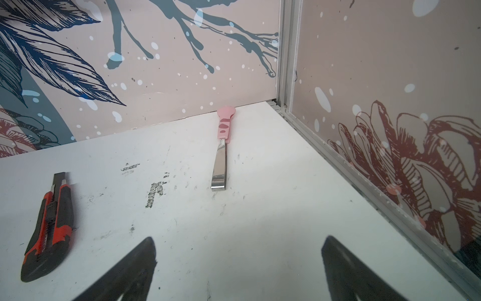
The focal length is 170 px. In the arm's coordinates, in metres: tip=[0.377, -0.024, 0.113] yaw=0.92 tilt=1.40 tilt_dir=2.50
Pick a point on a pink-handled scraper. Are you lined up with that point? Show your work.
Pink-handled scraper: pixel (222, 151)
Going straight down, the gripper lands: below the picture
Error right in the picture ≈ -0.033 m
Error up in the picture ≈ 0.197 m
Picture right, in the arm's axes = (cos(yaw), sin(yaw)) = (cos(0.92), sin(0.92)) = (0.606, 0.796)
Picture up, in the arm's axes = (-sin(yaw), cos(yaw)) = (-0.796, 0.606)
Move = error right × picture right + error up × picture up = -0.033 × (0.606, 0.796) + 0.197 × (-0.796, 0.606) = (-0.177, 0.093) m
Target = tip + move = (0.377, -0.024) + (-0.177, 0.093) = (0.200, 0.069) m
Distance to move = √((-0.177)² + 0.093²) = 0.200 m
Lined up (within 0.02 m)? 0.200 ≥ 0.02, so no
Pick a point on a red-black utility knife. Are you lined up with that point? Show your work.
Red-black utility knife: pixel (49, 232)
Going straight down, the gripper lands: below the picture
Error right in the picture ≈ -0.251 m
Error up in the picture ≈ 0.070 m
Picture right, in the arm's axes = (cos(yaw), sin(yaw)) = (cos(0.92), sin(0.92)) = (0.606, 0.796)
Picture up, in the arm's axes = (-sin(yaw), cos(yaw)) = (-0.796, 0.606)
Move = error right × picture right + error up × picture up = -0.251 × (0.606, 0.796) + 0.070 × (-0.796, 0.606) = (-0.208, -0.157) m
Target = tip + move = (0.377, -0.024) + (-0.208, -0.157) = (0.169, -0.181) m
Distance to move = √((-0.208)² + (-0.157)²) = 0.261 m
Lined up (within 0.02 m)? 0.261 ≥ 0.02, so no
